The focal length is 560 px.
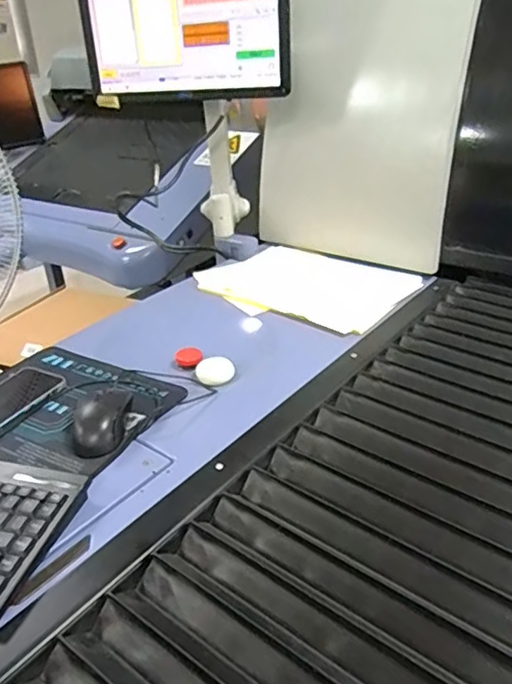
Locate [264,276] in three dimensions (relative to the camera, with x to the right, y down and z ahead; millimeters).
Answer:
(14, -117, 1011)

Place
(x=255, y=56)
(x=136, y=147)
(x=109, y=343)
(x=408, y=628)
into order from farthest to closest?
1. (x=136, y=147)
2. (x=255, y=56)
3. (x=109, y=343)
4. (x=408, y=628)

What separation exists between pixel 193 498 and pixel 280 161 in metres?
0.756

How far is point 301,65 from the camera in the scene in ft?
3.346

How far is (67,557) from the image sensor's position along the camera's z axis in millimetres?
478

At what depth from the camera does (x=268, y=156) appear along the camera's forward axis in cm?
109.8

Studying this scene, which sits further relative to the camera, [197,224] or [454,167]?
[197,224]

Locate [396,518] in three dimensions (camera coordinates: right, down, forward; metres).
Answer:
(0.130, 0.163, 0.519)

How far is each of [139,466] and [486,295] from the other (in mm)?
635

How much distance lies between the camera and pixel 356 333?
2.670ft

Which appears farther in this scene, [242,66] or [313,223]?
[313,223]

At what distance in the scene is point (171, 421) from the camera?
2.127 ft

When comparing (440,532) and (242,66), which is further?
(242,66)

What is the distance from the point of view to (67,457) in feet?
1.945

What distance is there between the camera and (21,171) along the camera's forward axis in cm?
219.4

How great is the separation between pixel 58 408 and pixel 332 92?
73.7cm

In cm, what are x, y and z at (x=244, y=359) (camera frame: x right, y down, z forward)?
(-1.7, 2.5, 78.3)

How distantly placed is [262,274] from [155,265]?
2.570 feet

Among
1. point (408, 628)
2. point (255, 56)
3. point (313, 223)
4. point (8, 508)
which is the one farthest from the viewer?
point (313, 223)

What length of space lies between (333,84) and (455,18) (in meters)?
0.217

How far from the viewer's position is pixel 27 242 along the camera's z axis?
211.8 centimetres

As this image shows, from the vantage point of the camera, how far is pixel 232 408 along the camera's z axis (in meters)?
0.663

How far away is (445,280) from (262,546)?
2.106 feet
